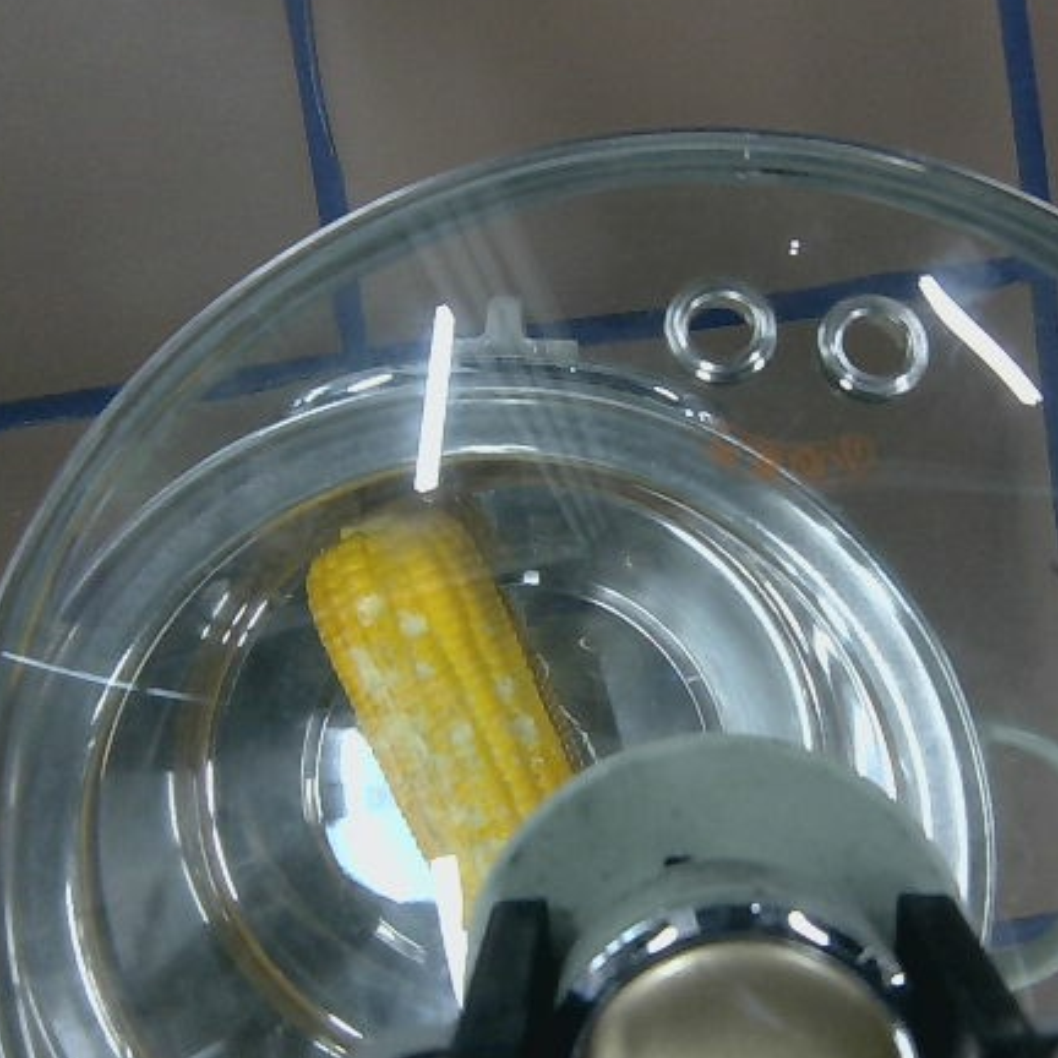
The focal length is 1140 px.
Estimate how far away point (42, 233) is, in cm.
38.0
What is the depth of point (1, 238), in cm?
37.9
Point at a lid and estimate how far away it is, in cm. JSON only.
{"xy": [574, 415], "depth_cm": 24.3}
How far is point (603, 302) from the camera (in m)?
0.38
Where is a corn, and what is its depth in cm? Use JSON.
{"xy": [417, 628], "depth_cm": 30.0}
